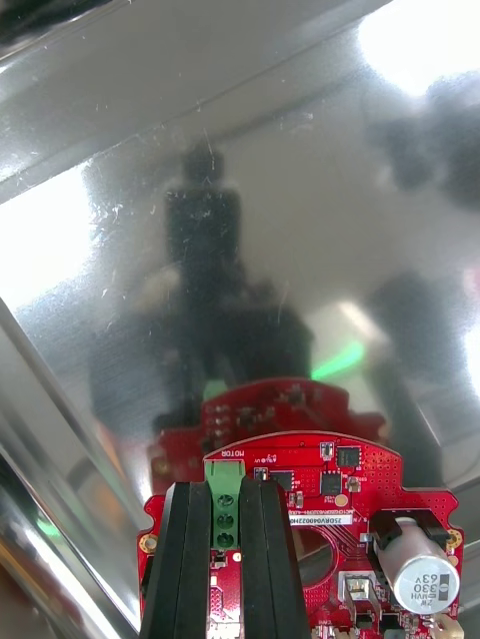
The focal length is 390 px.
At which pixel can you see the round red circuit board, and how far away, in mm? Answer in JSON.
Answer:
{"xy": [344, 468], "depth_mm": 109}

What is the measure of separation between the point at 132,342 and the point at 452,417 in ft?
0.341

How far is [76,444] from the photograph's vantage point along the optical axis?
0.119 m

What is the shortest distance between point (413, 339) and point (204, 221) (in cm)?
7.2

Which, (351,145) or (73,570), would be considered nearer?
(351,145)

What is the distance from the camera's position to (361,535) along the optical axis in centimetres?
11.0

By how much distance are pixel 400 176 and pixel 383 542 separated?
0.323ft

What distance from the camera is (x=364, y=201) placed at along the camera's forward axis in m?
0.108

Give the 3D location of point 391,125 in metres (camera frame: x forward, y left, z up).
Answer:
(0.103, -0.043, 0.049)

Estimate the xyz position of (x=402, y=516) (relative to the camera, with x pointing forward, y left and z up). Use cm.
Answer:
(10.8, -4.8, -5.7)

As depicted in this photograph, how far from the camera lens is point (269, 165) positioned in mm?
104

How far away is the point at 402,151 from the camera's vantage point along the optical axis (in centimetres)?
10.5

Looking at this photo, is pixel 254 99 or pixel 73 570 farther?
pixel 73 570

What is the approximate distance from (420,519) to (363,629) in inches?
1.37

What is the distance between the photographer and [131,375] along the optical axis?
0.115m

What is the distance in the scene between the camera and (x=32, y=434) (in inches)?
4.62

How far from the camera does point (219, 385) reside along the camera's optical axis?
0.386 ft
